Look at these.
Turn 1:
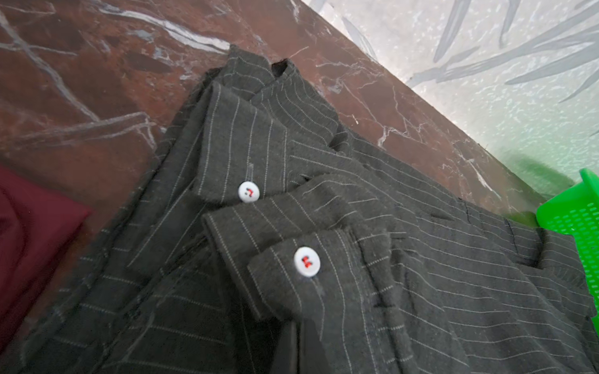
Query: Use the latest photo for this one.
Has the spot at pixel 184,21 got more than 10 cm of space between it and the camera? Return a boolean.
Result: true
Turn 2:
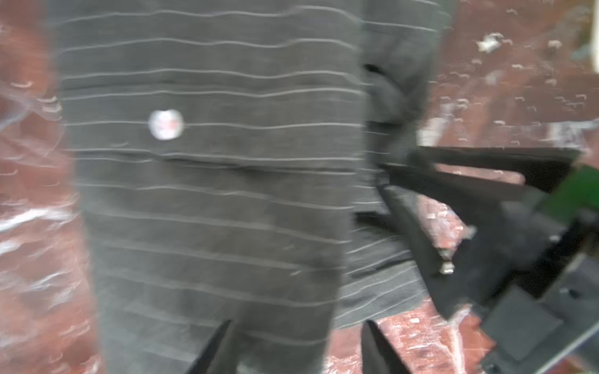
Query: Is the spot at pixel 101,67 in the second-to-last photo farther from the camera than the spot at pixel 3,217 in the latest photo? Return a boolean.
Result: false
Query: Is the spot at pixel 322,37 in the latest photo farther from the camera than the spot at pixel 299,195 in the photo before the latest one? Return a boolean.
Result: false
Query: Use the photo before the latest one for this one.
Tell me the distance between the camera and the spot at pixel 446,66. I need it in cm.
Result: 44.6 cm
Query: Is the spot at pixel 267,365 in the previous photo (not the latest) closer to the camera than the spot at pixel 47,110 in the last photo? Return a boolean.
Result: true
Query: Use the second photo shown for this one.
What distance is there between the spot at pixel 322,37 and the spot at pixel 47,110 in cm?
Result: 19.3 cm
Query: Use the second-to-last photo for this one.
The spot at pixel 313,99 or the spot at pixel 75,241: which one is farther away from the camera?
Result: the spot at pixel 313,99
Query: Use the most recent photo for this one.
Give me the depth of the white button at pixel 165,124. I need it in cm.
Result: 11.5 cm
